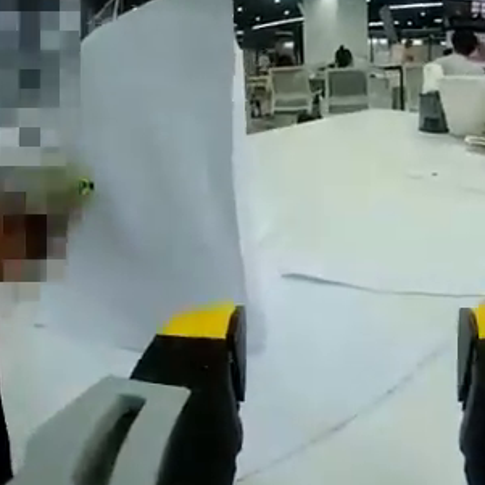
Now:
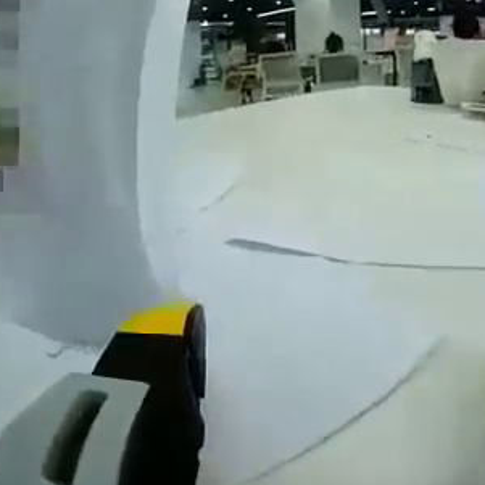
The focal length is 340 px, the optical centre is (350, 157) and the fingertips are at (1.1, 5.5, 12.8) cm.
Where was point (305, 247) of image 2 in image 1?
[325, 273]
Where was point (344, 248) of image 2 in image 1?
[356, 273]
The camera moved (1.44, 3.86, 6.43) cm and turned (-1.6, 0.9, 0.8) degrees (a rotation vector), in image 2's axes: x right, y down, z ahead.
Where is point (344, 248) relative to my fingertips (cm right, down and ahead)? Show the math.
Match in image 1: (356, 273)
Lens distortion: too large to triangulate
Depth by eye ≈ 20.8 cm
Right of the camera = (x - centre x) · depth / focal length = (344 - 350) · 20.8 / 340 = -0.4 cm
Down from the camera = (y - centre y) · depth / focal length = (248 - 157) · 20.8 / 340 = 5.6 cm
From the fingertips = (right, down, depth) - fingertips = (-0.4, 5.6, 20.8) - (1.1, 5.5, 12.8) = (-1.5, 0.1, 8.0) cm
Is that point where the fingertips would close? no
